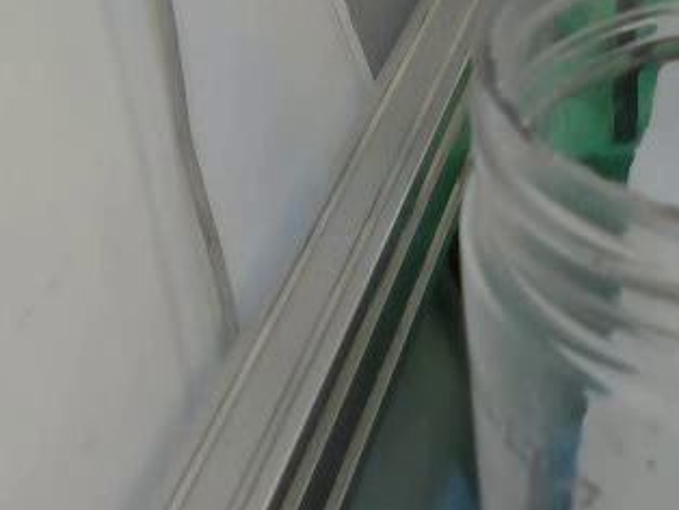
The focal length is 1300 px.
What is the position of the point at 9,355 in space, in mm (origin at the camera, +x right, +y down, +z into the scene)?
(-131, 41, 535)

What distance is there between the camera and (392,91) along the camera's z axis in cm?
80.9

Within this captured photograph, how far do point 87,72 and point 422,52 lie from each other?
293 millimetres

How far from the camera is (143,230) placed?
2.036 ft

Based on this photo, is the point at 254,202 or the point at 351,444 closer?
the point at 351,444

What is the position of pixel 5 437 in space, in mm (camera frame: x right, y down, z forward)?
(-130, 72, 526)

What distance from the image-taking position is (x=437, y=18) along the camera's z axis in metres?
0.874

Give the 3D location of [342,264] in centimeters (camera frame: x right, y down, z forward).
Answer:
(0.2, 0.5, 67.2)

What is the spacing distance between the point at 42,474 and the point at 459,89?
38.0 cm

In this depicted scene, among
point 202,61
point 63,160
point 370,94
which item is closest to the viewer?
point 63,160

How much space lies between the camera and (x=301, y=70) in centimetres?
76.9

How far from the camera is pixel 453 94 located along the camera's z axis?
0.793 metres

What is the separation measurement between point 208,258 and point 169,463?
0.114 meters

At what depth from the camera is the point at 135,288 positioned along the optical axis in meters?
0.608

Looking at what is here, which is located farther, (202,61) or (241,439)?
(202,61)

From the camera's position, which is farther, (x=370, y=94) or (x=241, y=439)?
(x=370, y=94)

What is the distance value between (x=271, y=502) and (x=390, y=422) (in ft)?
0.755

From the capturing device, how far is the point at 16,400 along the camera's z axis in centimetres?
53.5

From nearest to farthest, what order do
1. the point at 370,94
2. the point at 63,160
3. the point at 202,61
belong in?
1. the point at 63,160
2. the point at 202,61
3. the point at 370,94

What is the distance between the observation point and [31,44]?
57.1 cm

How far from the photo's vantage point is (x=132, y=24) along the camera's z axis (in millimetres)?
634

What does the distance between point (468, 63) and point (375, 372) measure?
259 mm

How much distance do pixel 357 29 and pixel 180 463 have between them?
0.357 meters
